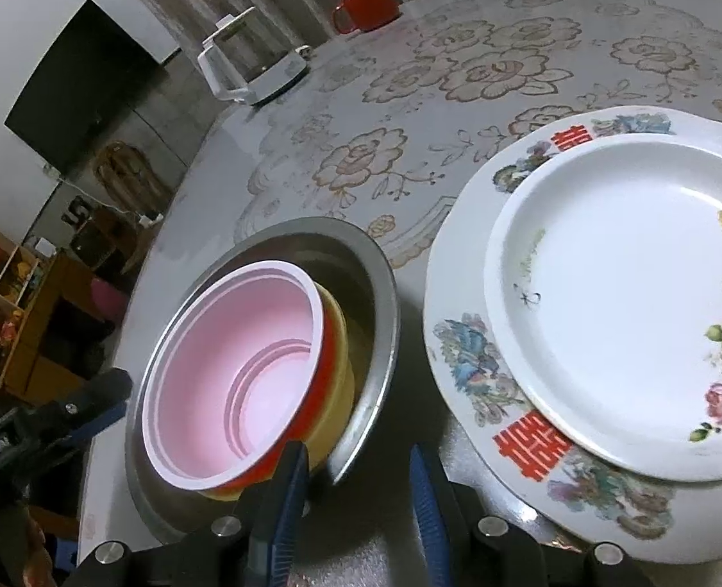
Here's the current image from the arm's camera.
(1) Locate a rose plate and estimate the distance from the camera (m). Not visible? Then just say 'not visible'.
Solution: (654, 308), 0.122 metres
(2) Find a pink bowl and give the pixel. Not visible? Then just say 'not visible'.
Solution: (238, 373)
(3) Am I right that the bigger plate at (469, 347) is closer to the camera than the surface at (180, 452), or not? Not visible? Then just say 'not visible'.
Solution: yes
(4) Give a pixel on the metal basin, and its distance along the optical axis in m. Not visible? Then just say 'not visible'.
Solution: (367, 308), 0.157 metres
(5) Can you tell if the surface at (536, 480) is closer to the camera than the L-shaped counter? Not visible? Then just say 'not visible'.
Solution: not visible
